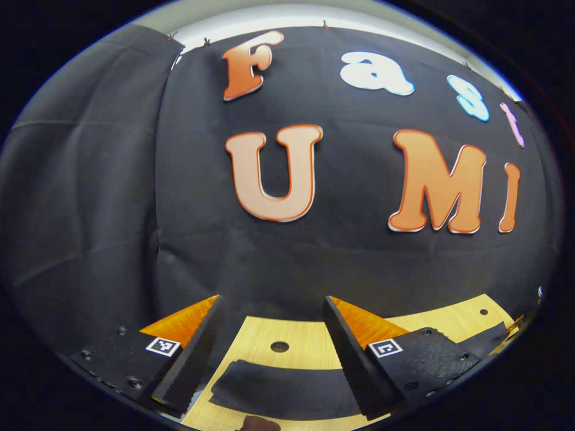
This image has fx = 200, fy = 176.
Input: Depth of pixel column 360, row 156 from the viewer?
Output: ~0.499 meters.
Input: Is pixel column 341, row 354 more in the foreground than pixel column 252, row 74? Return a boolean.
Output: True
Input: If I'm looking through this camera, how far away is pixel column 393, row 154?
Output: ~0.472 meters.
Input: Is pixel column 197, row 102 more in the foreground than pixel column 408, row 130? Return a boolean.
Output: False
